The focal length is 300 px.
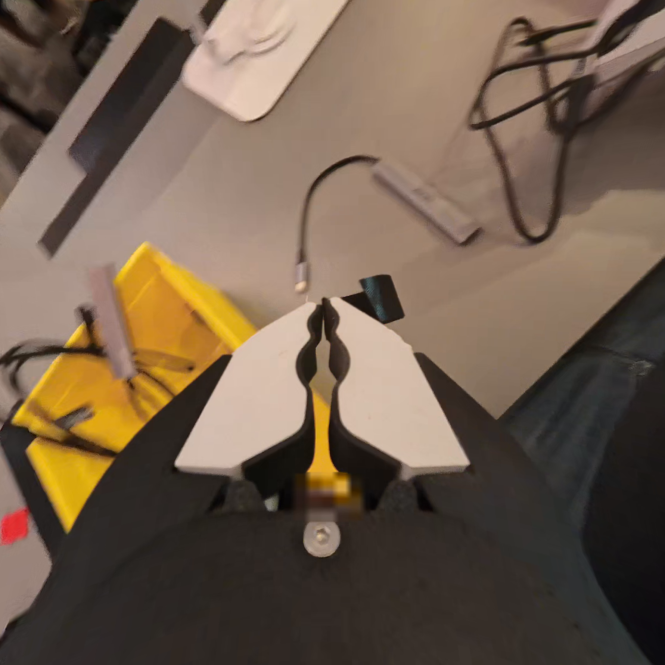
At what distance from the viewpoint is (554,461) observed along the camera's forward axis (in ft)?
0.85

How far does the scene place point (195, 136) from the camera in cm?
38.9

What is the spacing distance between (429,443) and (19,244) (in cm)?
69.0

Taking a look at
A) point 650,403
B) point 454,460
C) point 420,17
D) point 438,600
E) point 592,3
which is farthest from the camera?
point 420,17

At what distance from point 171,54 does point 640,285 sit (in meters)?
0.64

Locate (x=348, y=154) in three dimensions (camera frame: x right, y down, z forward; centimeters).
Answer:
(1.6, -19.4, 32.3)

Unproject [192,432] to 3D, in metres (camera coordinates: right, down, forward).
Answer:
(-0.033, 0.023, 0.070)

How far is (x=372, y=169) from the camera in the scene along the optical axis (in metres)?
0.31

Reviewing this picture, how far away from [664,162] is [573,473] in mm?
257

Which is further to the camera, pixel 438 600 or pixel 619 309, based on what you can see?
pixel 619 309

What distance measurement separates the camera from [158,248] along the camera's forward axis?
1.269ft

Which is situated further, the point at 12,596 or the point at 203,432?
the point at 12,596

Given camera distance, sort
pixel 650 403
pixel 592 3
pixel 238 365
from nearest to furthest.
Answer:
pixel 238 365 → pixel 650 403 → pixel 592 3

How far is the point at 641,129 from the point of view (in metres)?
0.25

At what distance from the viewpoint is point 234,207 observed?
1.176 feet

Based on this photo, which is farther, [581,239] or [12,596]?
[12,596]

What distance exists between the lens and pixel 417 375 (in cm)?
8.7

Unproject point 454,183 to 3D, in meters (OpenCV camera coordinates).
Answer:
(0.116, -0.143, 0.289)

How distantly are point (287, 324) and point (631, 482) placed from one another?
0.28 m

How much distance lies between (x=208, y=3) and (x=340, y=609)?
0.65 m

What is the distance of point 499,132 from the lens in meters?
0.28

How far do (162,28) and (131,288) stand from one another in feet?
1.46

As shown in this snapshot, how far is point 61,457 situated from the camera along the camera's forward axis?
277 millimetres
